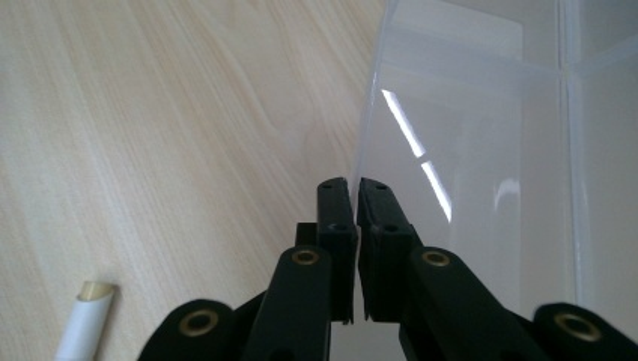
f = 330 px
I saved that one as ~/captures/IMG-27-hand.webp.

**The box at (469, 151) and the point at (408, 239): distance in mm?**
It's about 161 mm.

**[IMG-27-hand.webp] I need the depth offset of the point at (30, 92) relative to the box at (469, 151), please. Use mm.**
Roughly -47 mm.

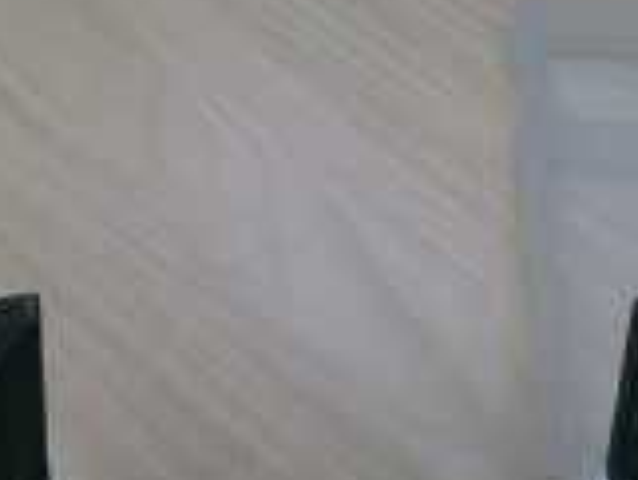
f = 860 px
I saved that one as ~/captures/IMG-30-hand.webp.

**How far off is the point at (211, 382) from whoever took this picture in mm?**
Approximately 177 mm.

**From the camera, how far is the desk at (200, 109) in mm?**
Roughly 220 mm.

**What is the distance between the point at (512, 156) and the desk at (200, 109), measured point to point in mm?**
About 78 mm, straight-line.

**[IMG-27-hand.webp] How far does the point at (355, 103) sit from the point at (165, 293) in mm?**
Roughly 147 mm in a straight line.

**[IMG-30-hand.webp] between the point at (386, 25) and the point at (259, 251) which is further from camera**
The point at (386, 25) is the more distant one.

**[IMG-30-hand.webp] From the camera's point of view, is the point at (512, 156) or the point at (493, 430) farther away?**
The farther one is the point at (512, 156).

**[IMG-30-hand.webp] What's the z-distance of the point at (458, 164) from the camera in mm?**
The depth is 213 mm.

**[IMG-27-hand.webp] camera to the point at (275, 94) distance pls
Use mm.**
193 mm from the camera.

